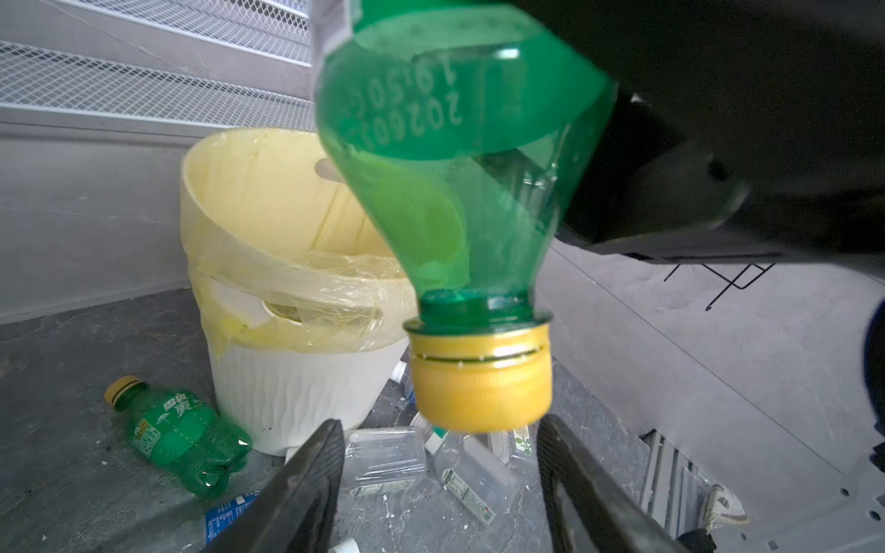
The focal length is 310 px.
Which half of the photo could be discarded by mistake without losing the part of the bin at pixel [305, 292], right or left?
right

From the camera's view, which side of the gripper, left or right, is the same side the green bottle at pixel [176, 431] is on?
left

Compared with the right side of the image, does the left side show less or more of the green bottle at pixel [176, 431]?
more

